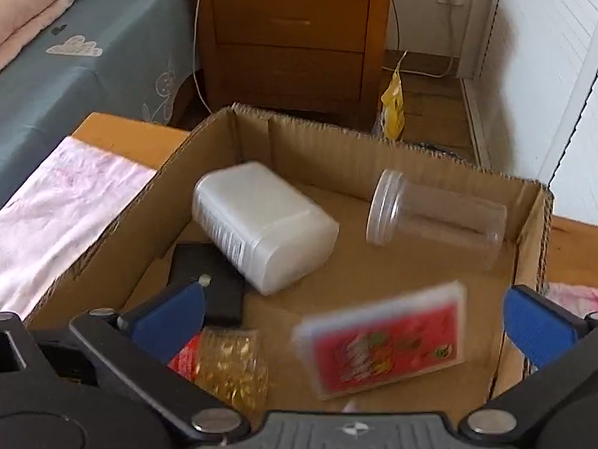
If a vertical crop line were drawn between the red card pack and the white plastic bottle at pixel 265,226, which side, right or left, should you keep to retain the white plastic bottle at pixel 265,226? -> left
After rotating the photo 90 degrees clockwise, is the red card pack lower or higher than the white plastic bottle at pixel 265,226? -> lower
